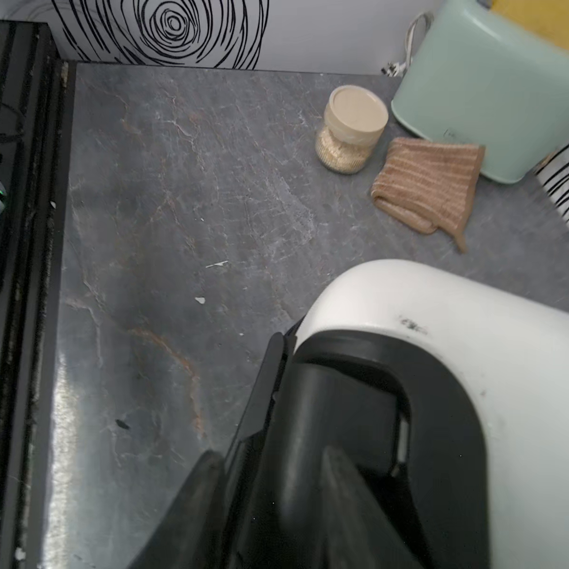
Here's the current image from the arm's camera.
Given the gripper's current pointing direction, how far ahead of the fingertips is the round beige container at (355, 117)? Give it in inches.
Approx. 15.0in.
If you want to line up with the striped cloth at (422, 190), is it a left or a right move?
Should be right.
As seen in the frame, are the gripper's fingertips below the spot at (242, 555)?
No.
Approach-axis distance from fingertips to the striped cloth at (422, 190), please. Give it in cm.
I'd say 38.6cm.
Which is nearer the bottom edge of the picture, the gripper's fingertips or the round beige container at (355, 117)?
The gripper's fingertips are nearer the bottom of the picture than the round beige container at (355, 117).
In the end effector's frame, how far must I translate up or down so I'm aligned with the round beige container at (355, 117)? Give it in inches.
The gripper should go 3.3in up.
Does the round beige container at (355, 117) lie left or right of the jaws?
Easy: right.
